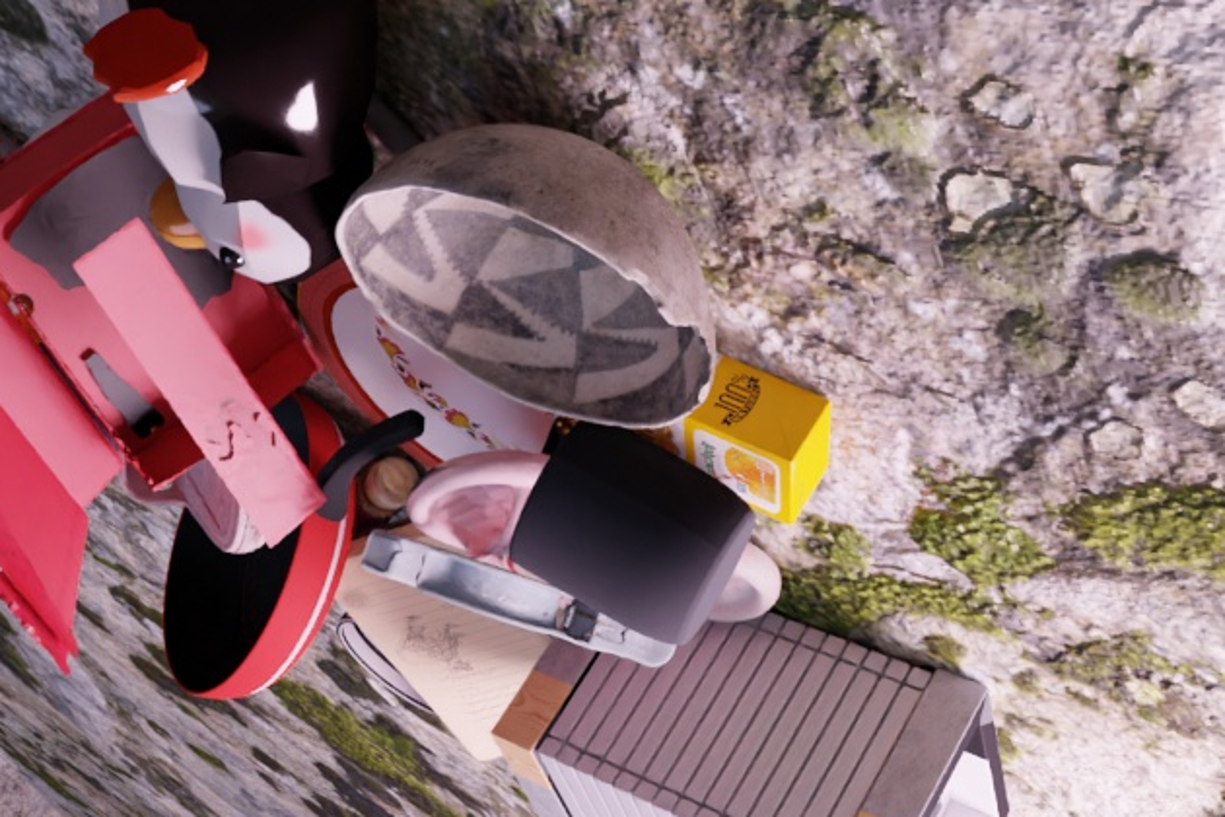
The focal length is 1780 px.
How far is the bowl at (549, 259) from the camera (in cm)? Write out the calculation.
Opposite edges: (362, 184), (707, 395)
Real span across the line of sight ≈ 18.1 cm
Span in the image = √((707 − 362)² + (395 − 184)²) = 404 px
Depth = focal length × real span / span in the image = 1780 × 18.1 / 404 = 79.7 cm
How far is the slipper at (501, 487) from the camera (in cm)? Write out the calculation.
Opposite edges: (415, 487), (781, 579)
Real span across the line of sight ≈ 20.9 cm
Span in the image = √((781 − 415)² + (579 − 487)²) = 377 px
Depth = focal length × real span / span in the image = 1780 × 20.9 / 377 = 98.7 cm
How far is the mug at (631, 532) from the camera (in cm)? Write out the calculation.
Opposite edges: (538, 475), (727, 582)
Real span across the line of sight ≈ 10.8 cm
Span in the image = √((727 − 538)² + (582 − 475)²) = 217 px
Depth = focal length × real span / span in the image = 1780 × 10.8 / 217 = 88.6 cm
